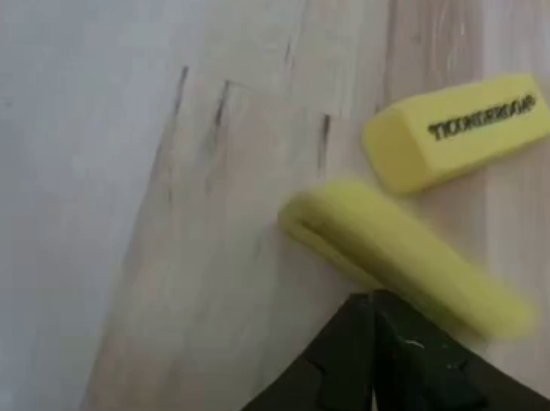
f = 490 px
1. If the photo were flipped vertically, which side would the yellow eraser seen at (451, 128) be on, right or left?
Right
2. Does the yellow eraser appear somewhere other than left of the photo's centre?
Yes
